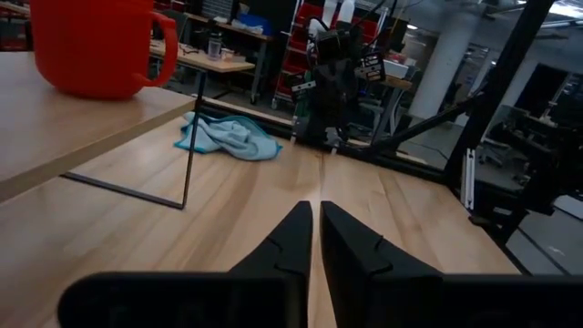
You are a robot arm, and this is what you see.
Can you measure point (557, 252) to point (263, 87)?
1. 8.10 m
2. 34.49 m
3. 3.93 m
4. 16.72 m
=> 3
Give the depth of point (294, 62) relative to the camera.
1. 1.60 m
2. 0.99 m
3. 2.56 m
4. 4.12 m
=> 4
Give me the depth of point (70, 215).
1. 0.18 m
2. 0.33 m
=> 2
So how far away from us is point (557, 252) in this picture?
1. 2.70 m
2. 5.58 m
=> 1
